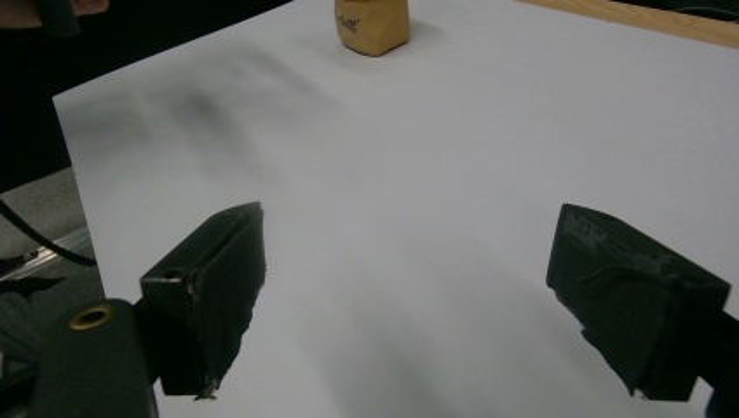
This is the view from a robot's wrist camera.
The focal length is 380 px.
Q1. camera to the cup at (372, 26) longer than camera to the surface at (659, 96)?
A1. Yes.

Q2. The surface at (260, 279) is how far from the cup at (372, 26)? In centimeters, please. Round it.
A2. 36 cm.

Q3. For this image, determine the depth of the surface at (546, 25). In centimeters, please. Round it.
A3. 40 cm.

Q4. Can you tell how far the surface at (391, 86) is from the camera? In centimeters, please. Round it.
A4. 36 cm.

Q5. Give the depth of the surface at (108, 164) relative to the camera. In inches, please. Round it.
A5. 14 in.

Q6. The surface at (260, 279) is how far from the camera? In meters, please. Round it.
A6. 0.09 m.

